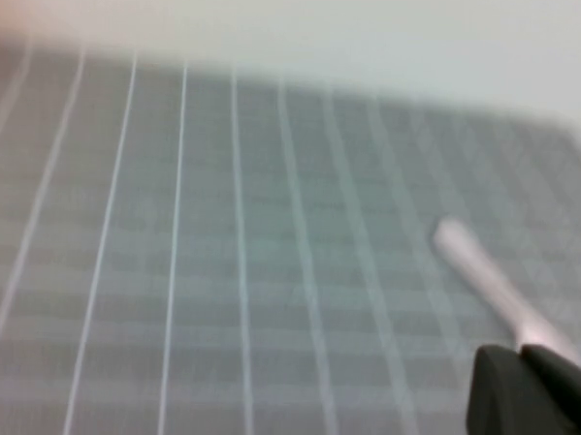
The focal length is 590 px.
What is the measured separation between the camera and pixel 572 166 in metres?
0.605

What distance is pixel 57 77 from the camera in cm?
51.8

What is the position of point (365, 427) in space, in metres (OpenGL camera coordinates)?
(0.044, -0.123, -0.344)

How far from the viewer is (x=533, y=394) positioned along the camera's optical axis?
9.4 cm

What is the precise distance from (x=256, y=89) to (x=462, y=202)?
0.223m

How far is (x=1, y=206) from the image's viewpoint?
0.402 meters

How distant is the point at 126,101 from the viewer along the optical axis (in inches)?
20.38

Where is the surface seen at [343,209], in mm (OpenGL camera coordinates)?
(43, 6, -478)

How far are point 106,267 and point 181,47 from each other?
0.271 meters

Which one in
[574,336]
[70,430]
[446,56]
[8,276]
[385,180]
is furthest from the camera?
[446,56]

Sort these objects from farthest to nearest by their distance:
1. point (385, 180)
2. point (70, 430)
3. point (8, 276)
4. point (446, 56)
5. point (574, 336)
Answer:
point (446, 56), point (385, 180), point (574, 336), point (8, 276), point (70, 430)

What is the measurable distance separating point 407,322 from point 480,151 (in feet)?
0.818

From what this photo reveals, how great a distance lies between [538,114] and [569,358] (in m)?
0.332

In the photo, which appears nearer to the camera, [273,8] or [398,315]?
[398,315]

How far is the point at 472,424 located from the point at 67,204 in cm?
36.1

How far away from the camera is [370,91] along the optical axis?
619 mm

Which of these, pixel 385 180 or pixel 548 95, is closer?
pixel 385 180

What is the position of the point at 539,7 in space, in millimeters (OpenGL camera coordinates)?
(237, 200, -572)

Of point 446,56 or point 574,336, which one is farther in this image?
point 446,56

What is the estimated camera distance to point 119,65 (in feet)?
1.816

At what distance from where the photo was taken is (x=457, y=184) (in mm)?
538

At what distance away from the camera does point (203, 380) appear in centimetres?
34.3

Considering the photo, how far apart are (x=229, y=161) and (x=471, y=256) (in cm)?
21.1
